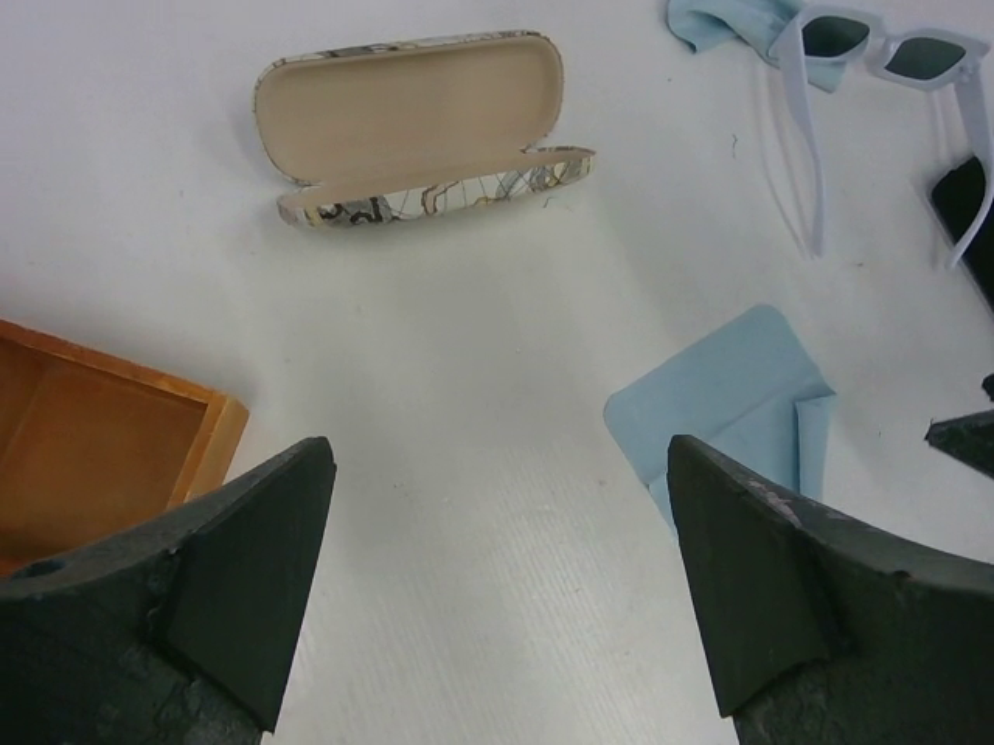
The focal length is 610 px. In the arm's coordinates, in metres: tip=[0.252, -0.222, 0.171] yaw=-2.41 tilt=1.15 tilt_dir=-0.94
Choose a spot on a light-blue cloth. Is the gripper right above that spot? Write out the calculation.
Light-blue cloth: pixel (747, 391)
Spot straight below the gripper: (427, 489)
Gap right in the picture ≈ 0.184 m
Gap up in the picture ≈ 0.057 m
Picture right, in the arm's axes = (cos(yaw), sin(yaw)) = (cos(-2.41), sin(-2.41)) = (-0.744, -0.668)
Picture up, in the arm's axes = (-sin(yaw), cos(yaw)) = (0.668, -0.744)
Move = gap right × picture right + gap up × picture up = 0.184 × (-0.744, -0.668) + 0.057 × (0.668, -0.744) = (-0.099, -0.165) m
New position = tip + move = (0.252, -0.222) + (-0.099, -0.165) = (0.153, -0.387) m
Distance to move = √((-0.099)² + (-0.165)²) = 0.192 m
Lined up (within 0.02 m)? 0.192 ≥ 0.02, so no
